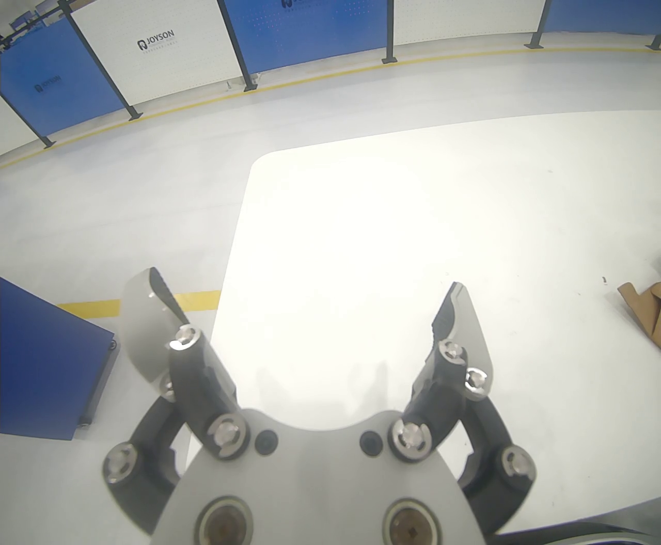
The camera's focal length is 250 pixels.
Q1. How big is the depth gap between the spot at <415, 77> and the spot at <136, 450> (feet)?
A1. 6.7 feet.

Q2. Can you estimate how far the spot at <384, 6> is from the spot at <535, 402> (feet)?
A2. 10.2 feet.

Q3. Check the photo: how much farther is the spot at <307, 0> than the spot at <535, 402> (feet)?
A3. 5.9 feet.

Q4. Judge whether the spot at <263, 101> lies more than 20 feet away from the camera. Return a boolean.
A4. False

